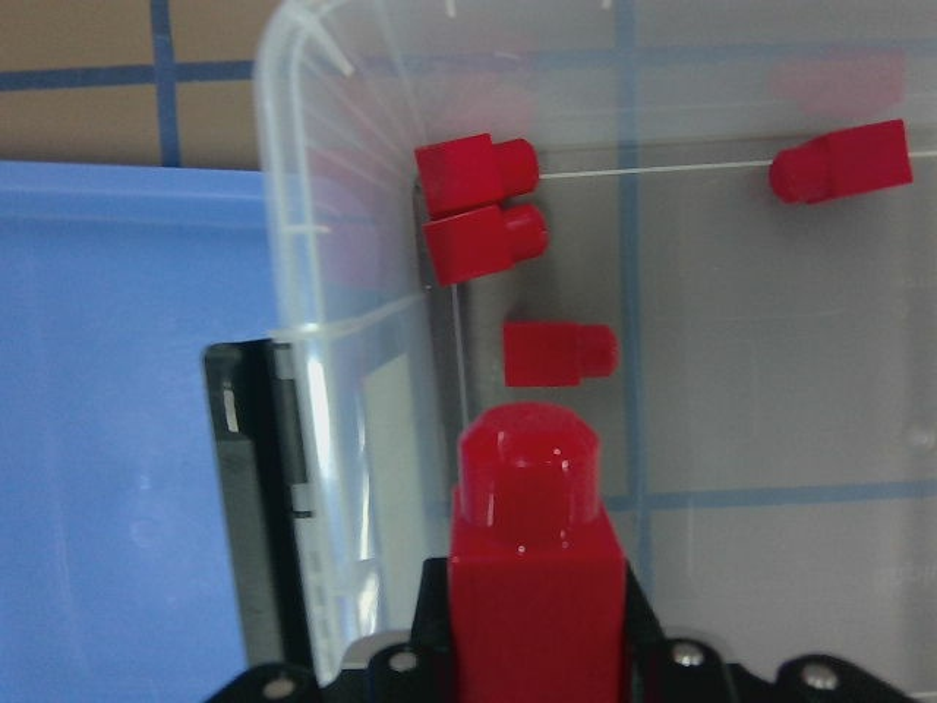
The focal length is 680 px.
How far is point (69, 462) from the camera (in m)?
0.38
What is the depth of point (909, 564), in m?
0.35
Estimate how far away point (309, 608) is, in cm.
19.2
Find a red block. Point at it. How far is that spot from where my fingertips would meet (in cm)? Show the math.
Where the fingertips would meet: at (524, 597), depth ≈ 16.0 cm
Red block: at (538, 560), depth ≈ 12.5 cm
Forward = object depth - fingertip depth = 12.5 - 16.0 = -3.5 cm
Right of the fingertips ≈ 0.0 cm
Down from the fingertips ≈ -2.0 cm
Total distance = √(forward² + right² + down²) = √((-3.5)² + 0.0² + (-2.0)²) = 4.0 cm
